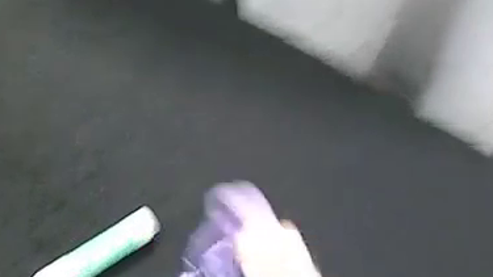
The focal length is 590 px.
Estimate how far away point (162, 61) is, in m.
0.524
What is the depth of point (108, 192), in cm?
44.9
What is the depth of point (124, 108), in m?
0.492
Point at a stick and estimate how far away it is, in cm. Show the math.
Pixel: (95, 259)
Edge pixels: (84, 241), (103, 271)
Span in pixels = sqrt((103 - 84)^2 + (271 - 241)^2) = 36 px
Actual span ≈ 2.4 cm
Distance = focal length * actual span / span in pixels = 590 * 2.4 / 36 = 39.3 cm
